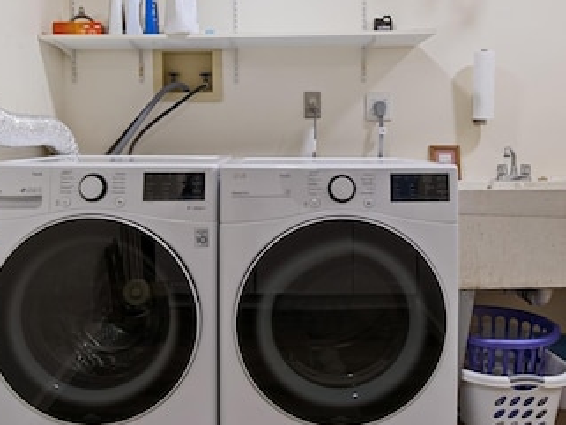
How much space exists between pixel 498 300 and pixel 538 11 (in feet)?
4.35

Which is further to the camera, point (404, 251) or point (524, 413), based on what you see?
point (524, 413)

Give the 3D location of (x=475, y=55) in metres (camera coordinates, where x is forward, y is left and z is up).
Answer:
(2.36, -0.85, 0.70)

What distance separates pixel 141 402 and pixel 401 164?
3.34ft

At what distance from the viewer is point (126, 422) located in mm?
1619

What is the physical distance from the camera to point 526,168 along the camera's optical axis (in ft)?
8.03

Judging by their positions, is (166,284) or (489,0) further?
(489,0)

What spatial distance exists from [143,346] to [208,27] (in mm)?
1427

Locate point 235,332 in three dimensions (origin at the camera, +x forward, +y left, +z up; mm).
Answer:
(1593, 135, -335)

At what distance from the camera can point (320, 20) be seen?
2.39 m

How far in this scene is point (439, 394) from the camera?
1.61m

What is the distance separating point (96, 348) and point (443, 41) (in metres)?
1.90

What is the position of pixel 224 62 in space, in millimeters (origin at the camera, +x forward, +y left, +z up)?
(2392, 262, 678)

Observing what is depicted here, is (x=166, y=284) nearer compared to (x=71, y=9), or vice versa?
(x=166, y=284)

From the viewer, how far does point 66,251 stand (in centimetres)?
158

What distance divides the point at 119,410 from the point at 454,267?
104 cm

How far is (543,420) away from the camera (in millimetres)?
1990

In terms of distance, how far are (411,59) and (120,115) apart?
134 centimetres

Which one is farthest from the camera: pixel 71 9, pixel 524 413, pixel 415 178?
pixel 71 9

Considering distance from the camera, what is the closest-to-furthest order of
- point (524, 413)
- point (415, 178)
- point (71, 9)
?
point (415, 178) → point (524, 413) → point (71, 9)

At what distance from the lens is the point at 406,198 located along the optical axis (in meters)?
1.56

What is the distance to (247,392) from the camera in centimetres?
161

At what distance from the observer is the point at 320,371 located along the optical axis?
1.62 m
